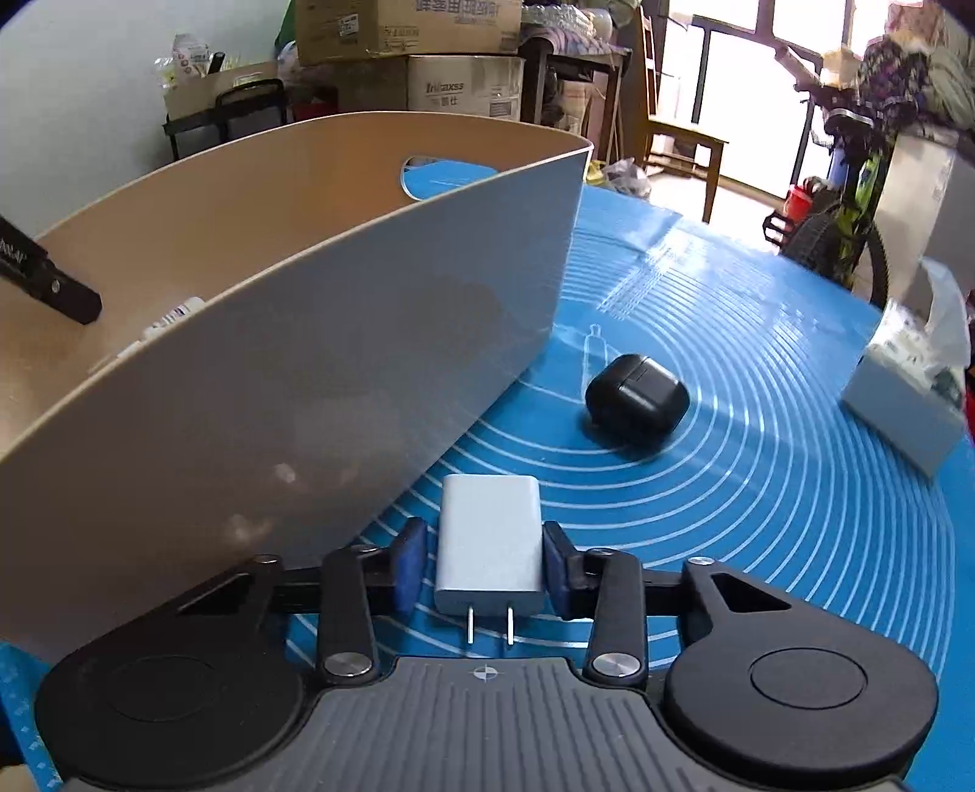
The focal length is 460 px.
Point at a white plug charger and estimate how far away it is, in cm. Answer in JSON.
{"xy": [490, 541], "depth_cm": 12.6}
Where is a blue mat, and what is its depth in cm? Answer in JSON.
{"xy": [761, 487], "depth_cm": 18.7}
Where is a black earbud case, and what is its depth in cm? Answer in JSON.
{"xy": [637, 401], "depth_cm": 19.1}
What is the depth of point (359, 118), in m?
0.234
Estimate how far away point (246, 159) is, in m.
0.211
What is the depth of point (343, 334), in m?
0.098
